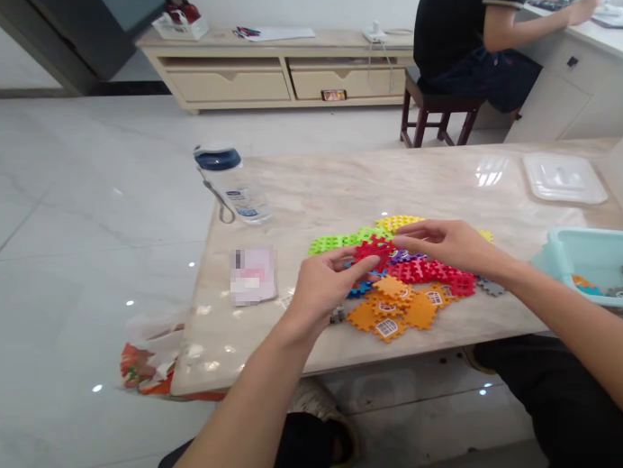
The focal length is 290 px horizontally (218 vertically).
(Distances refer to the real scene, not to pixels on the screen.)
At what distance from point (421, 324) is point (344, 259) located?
211 mm

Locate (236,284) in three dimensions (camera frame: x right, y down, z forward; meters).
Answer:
(-0.125, 0.122, 0.569)

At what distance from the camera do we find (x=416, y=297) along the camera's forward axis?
47.0 centimetres

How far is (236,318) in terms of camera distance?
1.699ft

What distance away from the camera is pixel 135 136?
1.90 meters

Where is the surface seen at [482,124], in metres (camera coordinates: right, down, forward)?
(0.881, -0.769, 1.335)

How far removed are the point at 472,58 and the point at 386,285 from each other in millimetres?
1082

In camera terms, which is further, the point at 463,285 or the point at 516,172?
the point at 516,172

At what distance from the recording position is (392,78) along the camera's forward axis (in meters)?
1.59

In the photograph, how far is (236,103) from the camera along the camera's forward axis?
1.81 m

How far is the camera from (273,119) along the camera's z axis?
1.81 m

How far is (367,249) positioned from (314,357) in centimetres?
24.5

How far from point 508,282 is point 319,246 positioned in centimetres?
37.5

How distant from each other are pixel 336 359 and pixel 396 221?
0.36 m

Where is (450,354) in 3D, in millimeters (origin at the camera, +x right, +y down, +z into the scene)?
(413, 488, 777)

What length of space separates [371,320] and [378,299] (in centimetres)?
4.8

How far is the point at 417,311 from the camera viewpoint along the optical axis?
0.45 meters

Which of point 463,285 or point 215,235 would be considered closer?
point 463,285

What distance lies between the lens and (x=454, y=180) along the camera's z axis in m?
0.69

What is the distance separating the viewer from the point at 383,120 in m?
1.65
